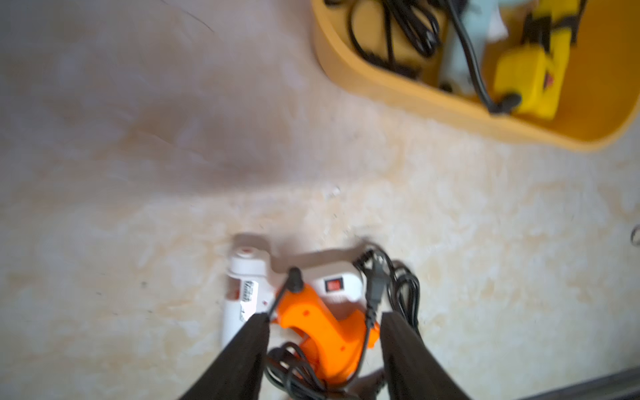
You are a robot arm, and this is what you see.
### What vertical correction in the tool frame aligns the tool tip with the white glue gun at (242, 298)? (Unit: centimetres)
5.1 cm down

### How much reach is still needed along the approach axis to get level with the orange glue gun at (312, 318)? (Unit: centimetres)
4.6 cm

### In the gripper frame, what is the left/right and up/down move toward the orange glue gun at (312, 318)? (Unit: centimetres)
0.8 cm left, 5.8 cm down

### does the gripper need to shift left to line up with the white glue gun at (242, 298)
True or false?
true

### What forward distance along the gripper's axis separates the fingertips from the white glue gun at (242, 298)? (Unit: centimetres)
5.7 cm

